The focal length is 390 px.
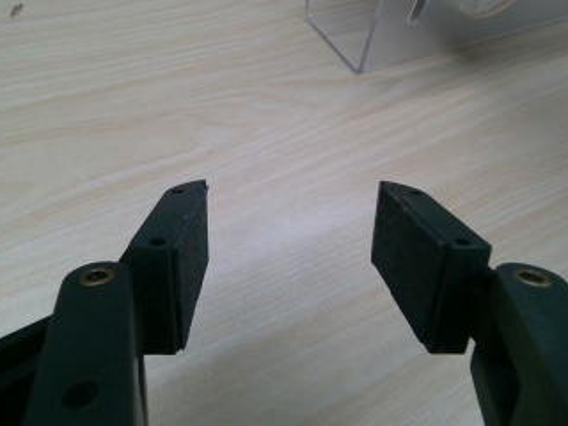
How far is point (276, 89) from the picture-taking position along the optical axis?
0.21 m

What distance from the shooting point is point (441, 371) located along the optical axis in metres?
0.14

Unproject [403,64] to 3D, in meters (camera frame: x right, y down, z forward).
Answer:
(0.074, -0.091, 0.240)

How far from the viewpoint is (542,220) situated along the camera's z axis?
7.24 inches

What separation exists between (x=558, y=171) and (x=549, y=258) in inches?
2.26

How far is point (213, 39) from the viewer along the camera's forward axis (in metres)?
0.23

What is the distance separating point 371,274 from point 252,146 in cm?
8.3

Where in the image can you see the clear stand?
[371, 39]

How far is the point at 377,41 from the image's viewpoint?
0.21m

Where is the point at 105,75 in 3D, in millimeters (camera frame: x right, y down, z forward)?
(-98, -75, 206)

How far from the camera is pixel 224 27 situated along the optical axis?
0.796 ft

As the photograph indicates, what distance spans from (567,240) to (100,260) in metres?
0.20

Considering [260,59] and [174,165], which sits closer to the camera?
[174,165]

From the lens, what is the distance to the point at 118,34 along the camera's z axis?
228 mm

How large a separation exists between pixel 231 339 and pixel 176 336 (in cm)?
6.1

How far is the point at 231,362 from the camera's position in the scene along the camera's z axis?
0.436ft

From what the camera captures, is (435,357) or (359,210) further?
(359,210)

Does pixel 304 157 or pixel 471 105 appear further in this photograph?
pixel 471 105
